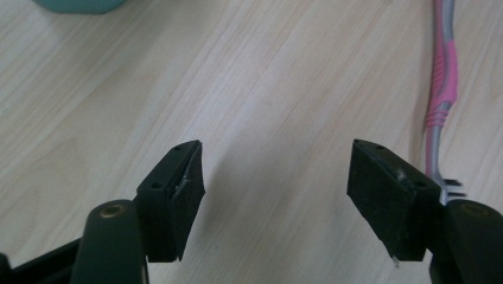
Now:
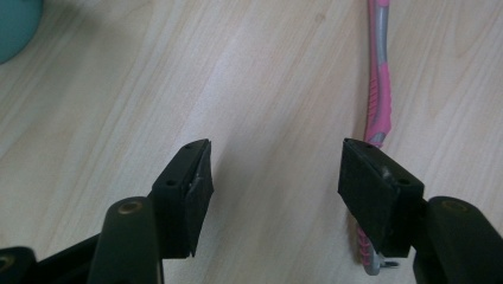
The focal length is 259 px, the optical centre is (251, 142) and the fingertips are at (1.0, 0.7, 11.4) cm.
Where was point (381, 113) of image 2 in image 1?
[447, 83]
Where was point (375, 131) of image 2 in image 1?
[441, 100]
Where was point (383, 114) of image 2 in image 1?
[450, 84]
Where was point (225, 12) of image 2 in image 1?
out of view
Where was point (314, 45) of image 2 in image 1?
[382, 23]
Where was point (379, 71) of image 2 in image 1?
[445, 47]
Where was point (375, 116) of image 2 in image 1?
[441, 87]
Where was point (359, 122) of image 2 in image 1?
[422, 94]
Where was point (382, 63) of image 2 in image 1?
[448, 40]
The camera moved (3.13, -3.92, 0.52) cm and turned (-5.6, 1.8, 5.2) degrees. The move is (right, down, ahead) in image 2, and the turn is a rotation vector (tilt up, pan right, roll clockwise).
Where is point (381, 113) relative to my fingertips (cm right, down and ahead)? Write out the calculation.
Same point in image 1: (447, 83)
Lens distortion: small
Corrected for the turn = (447, 83) rotated by (5.6, -1.8, -5.2) degrees = (433, 40)
Shift in y = 40 - 113 = -73 px
Pixels from centre = 40 - 142 = -102 px
Depth = (focal length * move down - pixels from centre * move ahead) / shift = (259 * (-3.92) - (-102) * 0.52) / (-73) = (-1015.28 - (-53.04)) / (-73) = -962.24 / (-73) = 13.2 cm
Right of the camera = (x - centre x) * depth / focal length = (381 - 251) * 13.2 / 259 = 6.6 cm
Down from the camera = (y - centre y) * depth / focal length = (113 - 142) * 13.2 / 259 = -1.5 cm
From the fingertips = (right, down, depth) - fingertips = (6.6, -1.5, 13.2) - (1.0, 0.7, 11.4) = (5.6, -2.2, 1.8) cm
Between the fingers? no
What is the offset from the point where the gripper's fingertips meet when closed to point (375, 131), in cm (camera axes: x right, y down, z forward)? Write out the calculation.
Same point in image 1: (441, 100)
Lens distortion: small
Corrected for the turn = (441, 100) rotated by (5.6, -1.8, -5.2) degrees = (427, 58)
Shift in y = 58 - 131 = -73 px
Pixels from centre = 58 - 142 = -84 px
Depth = (focal length * move down - pixels from centre * move ahead) / shift = (259 * (-3.92) - (-84) * 0.52) / (-73) = (-1015.28 - (-43.68)) / (-73) = -971.6 / (-73) = 13.3 cm
Right of the camera = (x - centre x) * depth / focal length = (375 - 251) * 13.3 / 259 = 6.4 cm
Down from the camera = (y - centre y) * depth / focal length = (131 - 142) * 13.3 / 259 = -0.6 cm
From the fingertips = (right, down, depth) - fingertips = (6.4, -0.6, 13.3) - (1.0, 0.7, 11.4) = (5.4, -1.3, 1.9) cm
Between the fingers? no
